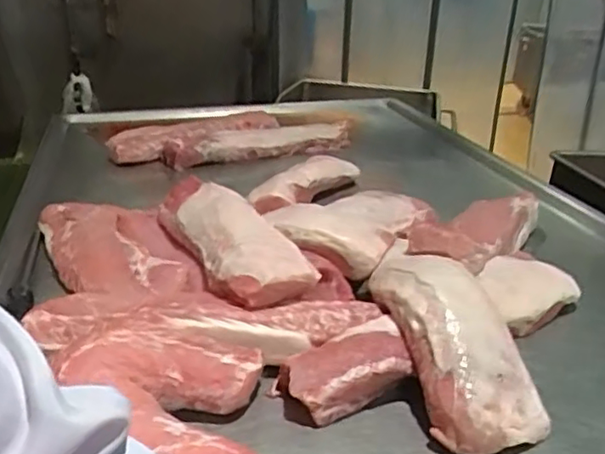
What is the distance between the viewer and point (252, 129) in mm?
1653

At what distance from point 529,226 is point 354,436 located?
26.13 inches

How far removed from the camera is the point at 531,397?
2.397ft

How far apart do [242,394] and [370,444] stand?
0.527 feet

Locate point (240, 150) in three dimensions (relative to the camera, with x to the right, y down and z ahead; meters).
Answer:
(-0.156, -0.190, 1.577)

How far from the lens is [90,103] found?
2.28 m

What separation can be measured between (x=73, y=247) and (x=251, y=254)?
355 millimetres

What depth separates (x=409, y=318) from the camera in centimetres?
78.2

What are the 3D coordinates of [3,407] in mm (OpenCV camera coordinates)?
(-133, 81, 281)

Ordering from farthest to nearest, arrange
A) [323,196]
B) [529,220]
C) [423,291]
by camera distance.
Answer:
1. [323,196]
2. [529,220]
3. [423,291]

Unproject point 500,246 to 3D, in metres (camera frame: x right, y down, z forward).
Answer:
(0.345, 0.035, 1.102)

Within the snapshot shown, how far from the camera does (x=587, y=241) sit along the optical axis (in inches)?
52.74

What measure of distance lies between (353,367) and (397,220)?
490mm

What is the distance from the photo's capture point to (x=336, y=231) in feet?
3.32

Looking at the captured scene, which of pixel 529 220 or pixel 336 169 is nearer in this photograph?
pixel 529 220

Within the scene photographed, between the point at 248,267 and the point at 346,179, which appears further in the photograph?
the point at 346,179

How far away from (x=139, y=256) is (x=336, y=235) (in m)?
0.31

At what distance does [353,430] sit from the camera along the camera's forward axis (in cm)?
74.7

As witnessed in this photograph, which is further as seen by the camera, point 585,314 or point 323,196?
point 323,196

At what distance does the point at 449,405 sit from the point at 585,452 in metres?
0.17

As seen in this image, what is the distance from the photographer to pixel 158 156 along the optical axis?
60.68 inches

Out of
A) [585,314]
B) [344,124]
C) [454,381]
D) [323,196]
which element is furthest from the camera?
[344,124]

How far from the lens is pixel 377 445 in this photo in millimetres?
722
